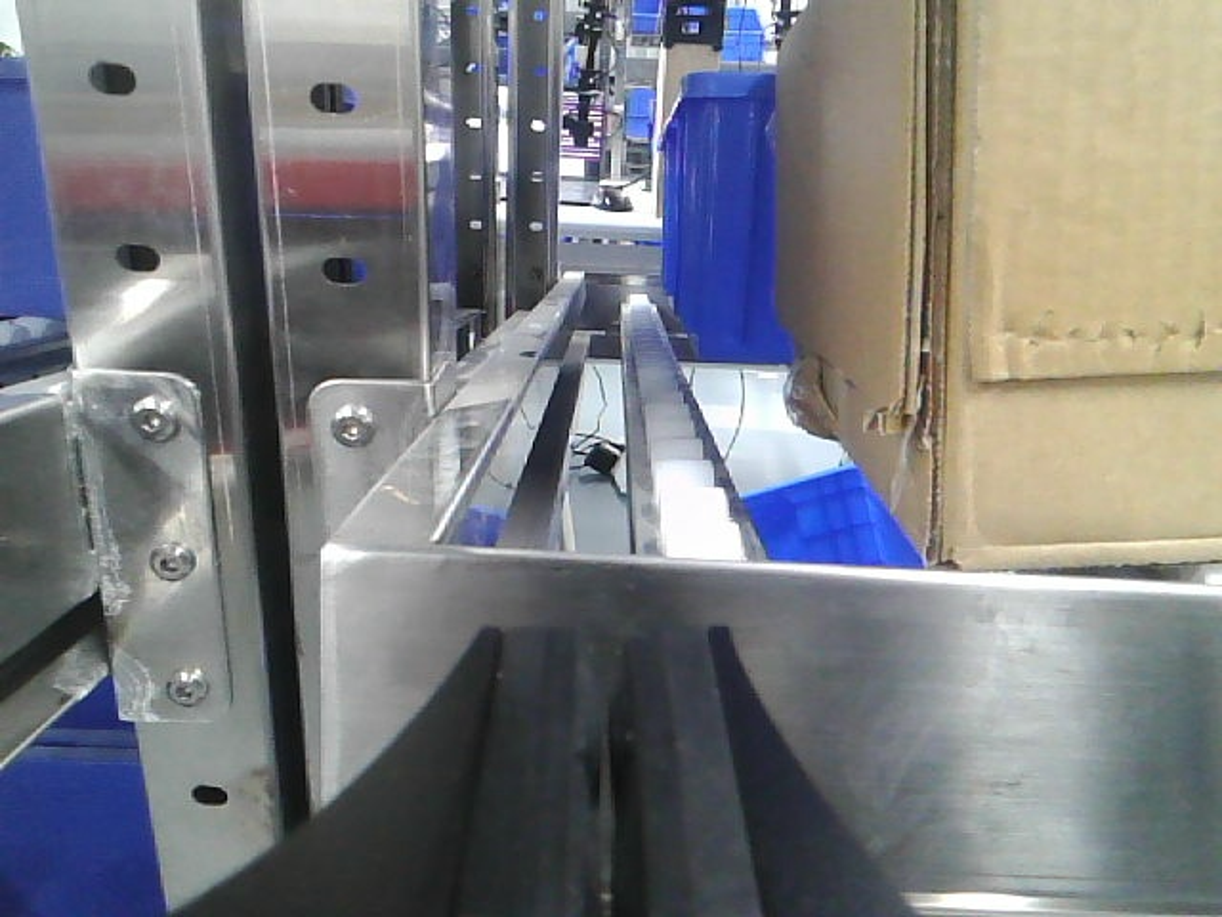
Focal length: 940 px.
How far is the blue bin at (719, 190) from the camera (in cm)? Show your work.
Actual size ≈ 19.0 cm
Edges: (711, 74), (731, 360)
Size in pixels = √((731 - 711)² + (360 - 74)²) = 287 px
Distance = focal length × actual size / size in pixels = 940 × 19.0 / 287 = 62.2 cm
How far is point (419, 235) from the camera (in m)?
0.280
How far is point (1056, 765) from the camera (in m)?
0.176
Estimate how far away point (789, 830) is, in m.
0.072
